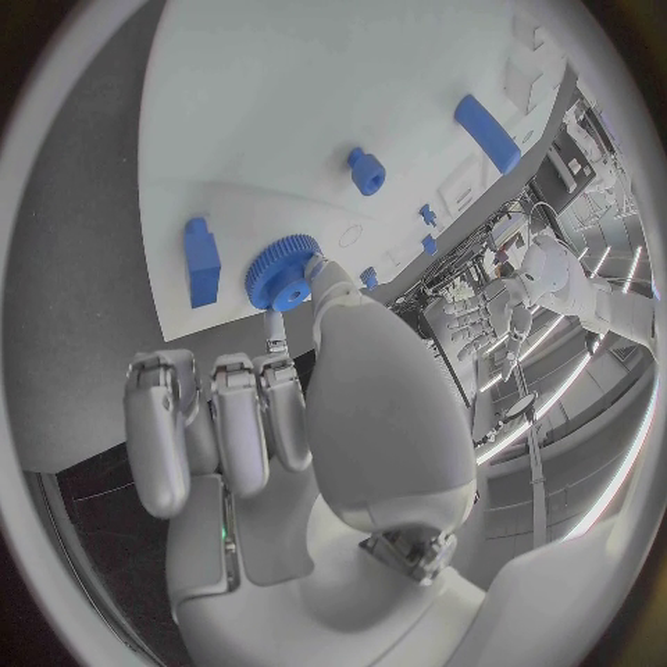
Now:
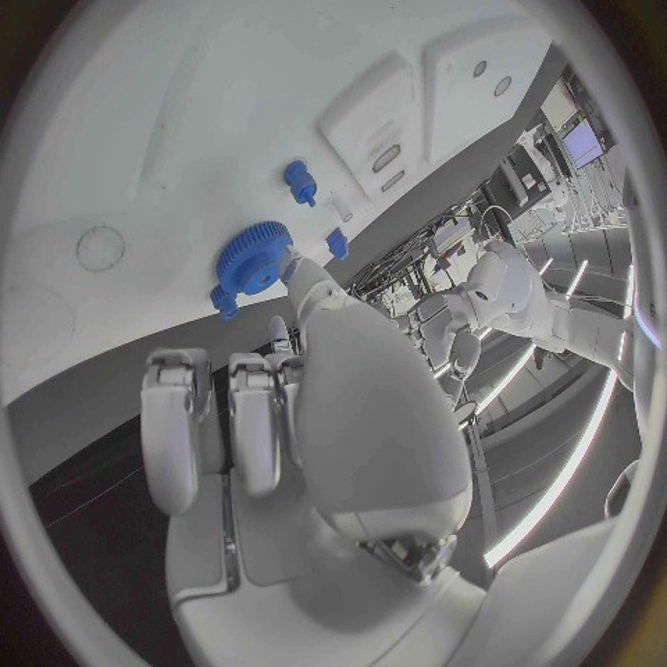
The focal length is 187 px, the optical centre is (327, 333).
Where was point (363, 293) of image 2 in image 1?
[430, 287]
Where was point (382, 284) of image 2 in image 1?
[447, 277]
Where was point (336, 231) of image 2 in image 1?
[429, 236]
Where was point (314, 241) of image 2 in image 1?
[416, 242]
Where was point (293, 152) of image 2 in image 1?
[426, 200]
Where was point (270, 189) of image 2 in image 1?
[412, 216]
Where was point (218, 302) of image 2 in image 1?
[368, 278]
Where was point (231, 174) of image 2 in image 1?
[404, 210]
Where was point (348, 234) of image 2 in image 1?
[433, 237]
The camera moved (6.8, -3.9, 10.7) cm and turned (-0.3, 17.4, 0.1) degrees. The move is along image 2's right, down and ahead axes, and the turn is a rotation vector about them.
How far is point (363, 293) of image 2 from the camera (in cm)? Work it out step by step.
Match in image 1: (430, 287)
Lens distortion: too large to triangulate
Depth ≈ 76.0 cm
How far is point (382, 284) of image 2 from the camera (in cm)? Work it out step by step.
Match in image 1: (447, 277)
Lens distortion: too large to triangulate
Depth ≈ 68.1 cm
